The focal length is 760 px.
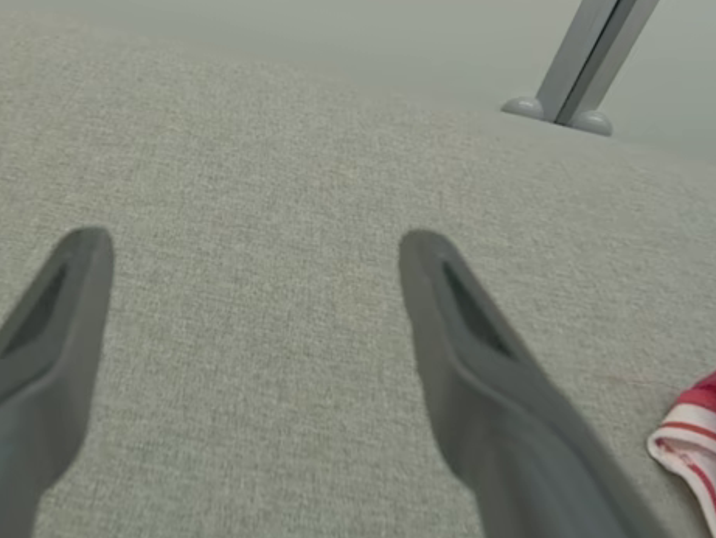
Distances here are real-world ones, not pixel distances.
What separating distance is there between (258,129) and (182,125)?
36mm

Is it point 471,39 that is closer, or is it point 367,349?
point 367,349

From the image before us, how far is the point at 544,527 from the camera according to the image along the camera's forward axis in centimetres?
7.1

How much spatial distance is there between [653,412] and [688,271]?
98 mm

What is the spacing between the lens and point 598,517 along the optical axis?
70 millimetres

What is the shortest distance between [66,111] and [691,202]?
311 millimetres

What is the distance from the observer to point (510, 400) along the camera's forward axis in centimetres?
8.0

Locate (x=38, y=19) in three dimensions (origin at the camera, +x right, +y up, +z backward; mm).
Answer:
(-175, 136, -388)

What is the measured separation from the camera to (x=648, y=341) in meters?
0.298

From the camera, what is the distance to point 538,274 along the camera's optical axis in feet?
1.022

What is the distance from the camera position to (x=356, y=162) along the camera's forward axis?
34.3 centimetres

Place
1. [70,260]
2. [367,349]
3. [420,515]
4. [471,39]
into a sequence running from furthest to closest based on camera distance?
1. [471,39]
2. [367,349]
3. [420,515]
4. [70,260]

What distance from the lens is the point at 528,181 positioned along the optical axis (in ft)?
1.220

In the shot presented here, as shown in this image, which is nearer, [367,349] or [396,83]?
[367,349]

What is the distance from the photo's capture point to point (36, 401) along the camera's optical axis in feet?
0.240

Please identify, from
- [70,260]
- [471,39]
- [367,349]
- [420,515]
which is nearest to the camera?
[70,260]

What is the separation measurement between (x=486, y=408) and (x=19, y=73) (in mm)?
324

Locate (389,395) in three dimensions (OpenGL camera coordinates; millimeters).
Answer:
(9, -39, -245)

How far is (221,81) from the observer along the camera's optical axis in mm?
377

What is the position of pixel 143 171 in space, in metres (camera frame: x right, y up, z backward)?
(-0.087, 0.039, -0.297)

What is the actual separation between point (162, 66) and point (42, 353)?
32.9 centimetres

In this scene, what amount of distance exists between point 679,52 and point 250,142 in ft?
1.726
